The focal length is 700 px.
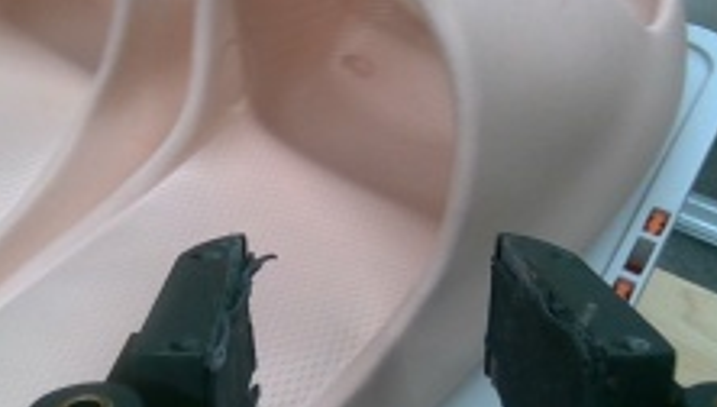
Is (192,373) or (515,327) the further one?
(515,327)

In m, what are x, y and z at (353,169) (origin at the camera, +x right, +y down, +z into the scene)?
(-0.002, -0.009, 0.187)

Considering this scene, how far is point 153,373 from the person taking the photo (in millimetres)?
70

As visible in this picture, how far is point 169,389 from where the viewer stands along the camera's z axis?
0.07 metres

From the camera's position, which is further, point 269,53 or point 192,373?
point 269,53

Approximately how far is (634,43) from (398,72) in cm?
6.2

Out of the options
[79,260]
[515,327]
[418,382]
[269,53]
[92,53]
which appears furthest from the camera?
[92,53]

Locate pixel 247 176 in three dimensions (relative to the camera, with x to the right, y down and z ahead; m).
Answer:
(-0.029, -0.007, 0.184)

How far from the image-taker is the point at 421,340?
13.8 cm

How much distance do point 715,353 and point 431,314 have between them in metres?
0.27

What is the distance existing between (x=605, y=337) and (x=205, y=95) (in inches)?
5.54

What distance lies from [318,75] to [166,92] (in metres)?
0.04

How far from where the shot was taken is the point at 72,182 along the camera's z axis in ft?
0.59

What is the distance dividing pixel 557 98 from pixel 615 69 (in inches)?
1.01

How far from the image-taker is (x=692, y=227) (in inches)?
47.61

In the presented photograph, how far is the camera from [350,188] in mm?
182

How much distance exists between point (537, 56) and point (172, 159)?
0.10 metres

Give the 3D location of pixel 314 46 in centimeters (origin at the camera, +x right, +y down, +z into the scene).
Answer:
(-1.3, -4.4, 20.3)

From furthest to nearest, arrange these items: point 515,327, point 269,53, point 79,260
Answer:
point 269,53
point 79,260
point 515,327

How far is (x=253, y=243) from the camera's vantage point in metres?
0.17

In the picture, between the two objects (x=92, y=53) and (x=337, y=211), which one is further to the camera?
(x=92, y=53)

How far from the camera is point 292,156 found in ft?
0.62

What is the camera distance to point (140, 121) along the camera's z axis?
0.19 metres
